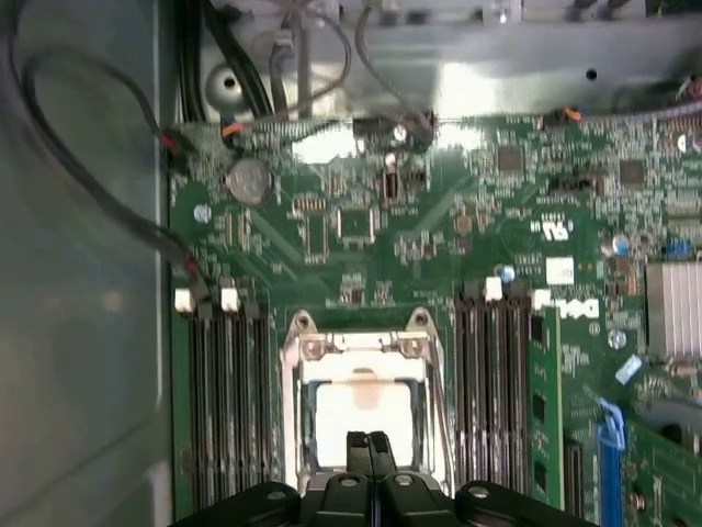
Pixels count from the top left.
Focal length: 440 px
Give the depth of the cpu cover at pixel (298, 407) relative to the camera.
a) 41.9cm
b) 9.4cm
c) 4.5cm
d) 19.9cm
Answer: d)
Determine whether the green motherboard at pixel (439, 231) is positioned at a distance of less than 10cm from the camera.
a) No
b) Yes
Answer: a)
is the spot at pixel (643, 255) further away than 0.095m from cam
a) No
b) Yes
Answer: b)
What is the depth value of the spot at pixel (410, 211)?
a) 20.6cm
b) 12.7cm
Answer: a)
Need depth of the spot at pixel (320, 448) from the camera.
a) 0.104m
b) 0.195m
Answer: b)
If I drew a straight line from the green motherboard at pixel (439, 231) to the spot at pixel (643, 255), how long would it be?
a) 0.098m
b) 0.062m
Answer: a)
